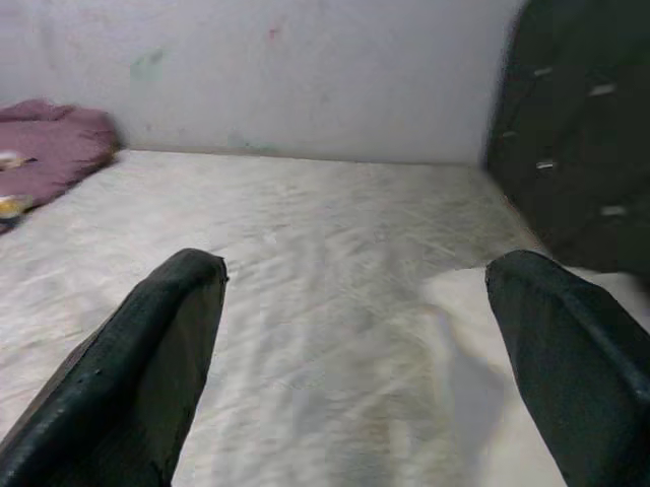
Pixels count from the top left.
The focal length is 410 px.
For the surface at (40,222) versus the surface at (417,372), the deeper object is the surface at (40,222).
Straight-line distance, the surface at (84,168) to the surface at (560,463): 135.5 cm.
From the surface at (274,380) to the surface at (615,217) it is 59.6 cm.
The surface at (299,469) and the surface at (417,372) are 22.2 cm apart.
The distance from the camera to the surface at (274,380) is 58.7 cm.
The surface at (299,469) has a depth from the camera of 48.0 cm.
